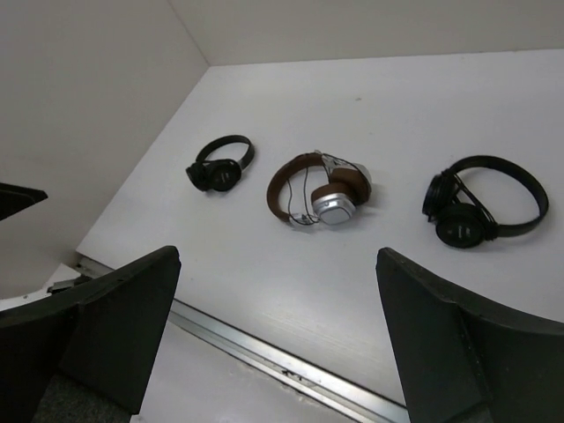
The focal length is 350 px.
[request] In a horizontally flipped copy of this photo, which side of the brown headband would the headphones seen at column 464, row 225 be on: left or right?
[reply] left
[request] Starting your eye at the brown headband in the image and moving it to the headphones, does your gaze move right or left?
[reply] right
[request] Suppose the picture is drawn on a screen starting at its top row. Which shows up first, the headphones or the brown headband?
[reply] the brown headband
